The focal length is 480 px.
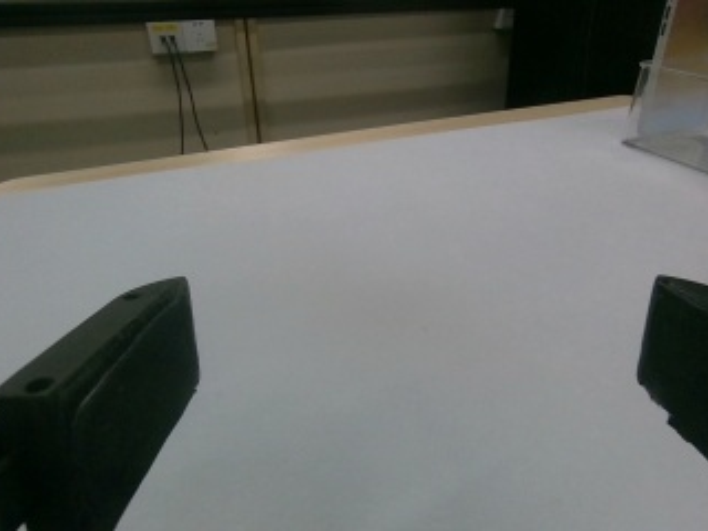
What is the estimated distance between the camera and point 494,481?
0.167m

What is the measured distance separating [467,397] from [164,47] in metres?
1.368

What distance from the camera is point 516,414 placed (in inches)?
7.48

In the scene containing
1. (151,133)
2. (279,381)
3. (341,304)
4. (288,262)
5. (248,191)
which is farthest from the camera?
(151,133)

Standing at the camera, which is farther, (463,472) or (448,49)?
(448,49)

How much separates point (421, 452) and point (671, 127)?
0.384 m

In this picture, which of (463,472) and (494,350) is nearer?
(463,472)

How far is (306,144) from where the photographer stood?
0.508m

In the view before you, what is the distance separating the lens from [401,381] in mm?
206

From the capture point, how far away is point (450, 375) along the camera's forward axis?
0.209 meters

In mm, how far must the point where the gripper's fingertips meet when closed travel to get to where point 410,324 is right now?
126

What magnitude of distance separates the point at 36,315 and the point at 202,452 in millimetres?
132

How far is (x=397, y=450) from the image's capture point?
0.178 metres

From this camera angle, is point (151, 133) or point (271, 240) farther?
point (151, 133)

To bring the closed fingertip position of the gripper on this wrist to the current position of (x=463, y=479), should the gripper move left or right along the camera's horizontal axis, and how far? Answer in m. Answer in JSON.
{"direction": "right", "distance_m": 0.025}

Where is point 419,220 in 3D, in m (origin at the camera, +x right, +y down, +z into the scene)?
(0.045, -0.031, 0.326)

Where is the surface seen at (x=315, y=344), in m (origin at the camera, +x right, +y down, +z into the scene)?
(-0.018, 0.037, 0.226)

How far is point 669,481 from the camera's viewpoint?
16.4 cm

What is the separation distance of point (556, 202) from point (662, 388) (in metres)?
0.283

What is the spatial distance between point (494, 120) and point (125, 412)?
1.865 ft

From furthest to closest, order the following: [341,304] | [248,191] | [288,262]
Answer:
[248,191]
[288,262]
[341,304]

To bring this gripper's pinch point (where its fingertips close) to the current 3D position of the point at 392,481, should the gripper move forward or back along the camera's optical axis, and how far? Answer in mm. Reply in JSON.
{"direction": "forward", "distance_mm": 55}

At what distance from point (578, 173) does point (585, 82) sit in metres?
1.065

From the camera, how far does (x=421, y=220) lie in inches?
12.83

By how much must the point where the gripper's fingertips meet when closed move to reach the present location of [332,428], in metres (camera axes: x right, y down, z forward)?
(-0.022, 0.056, 0.074)

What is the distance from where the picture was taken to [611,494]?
0.529 ft

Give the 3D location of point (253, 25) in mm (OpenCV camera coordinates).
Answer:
(-286, -684, 1372)
